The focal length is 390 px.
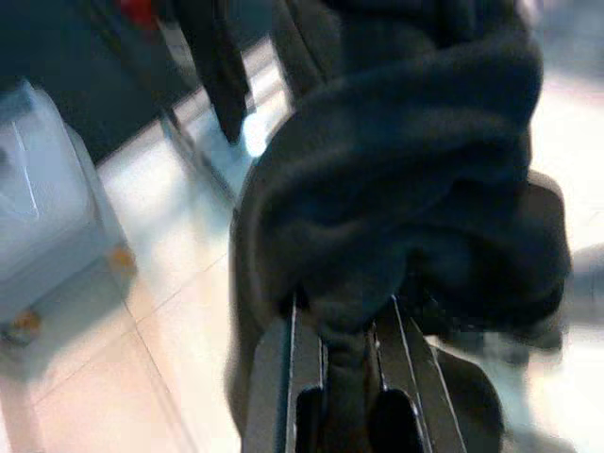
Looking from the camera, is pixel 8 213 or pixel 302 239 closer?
pixel 302 239

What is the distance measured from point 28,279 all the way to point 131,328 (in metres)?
0.262

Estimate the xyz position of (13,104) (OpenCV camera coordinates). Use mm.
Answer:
(-723, -297, 947)

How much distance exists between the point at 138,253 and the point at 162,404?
40.9 cm

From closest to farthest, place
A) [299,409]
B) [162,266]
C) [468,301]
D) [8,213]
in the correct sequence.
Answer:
[299,409], [468,301], [8,213], [162,266]

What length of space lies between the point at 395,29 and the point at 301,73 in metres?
0.022

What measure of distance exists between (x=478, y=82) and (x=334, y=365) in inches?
2.48

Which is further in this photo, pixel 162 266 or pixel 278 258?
pixel 162 266

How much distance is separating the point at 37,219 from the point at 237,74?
20.86 inches

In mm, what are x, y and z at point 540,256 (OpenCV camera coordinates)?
(59, 8, 96)

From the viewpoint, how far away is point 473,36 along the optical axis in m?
0.075

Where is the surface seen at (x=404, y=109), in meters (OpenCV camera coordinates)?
(0.019, -0.022, 0.075)

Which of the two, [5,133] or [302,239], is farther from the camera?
[5,133]

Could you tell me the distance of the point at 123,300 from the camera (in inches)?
40.50

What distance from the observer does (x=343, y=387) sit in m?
0.078

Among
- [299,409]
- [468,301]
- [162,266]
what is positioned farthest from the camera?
[162,266]

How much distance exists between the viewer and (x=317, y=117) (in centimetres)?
8.0

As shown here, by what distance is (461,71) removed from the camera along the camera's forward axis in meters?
0.074

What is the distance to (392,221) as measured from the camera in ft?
0.267

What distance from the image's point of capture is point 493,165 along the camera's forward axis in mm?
80

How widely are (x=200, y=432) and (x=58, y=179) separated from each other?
643 mm

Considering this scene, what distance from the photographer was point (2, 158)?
0.872 m

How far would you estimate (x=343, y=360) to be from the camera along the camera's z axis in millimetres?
79
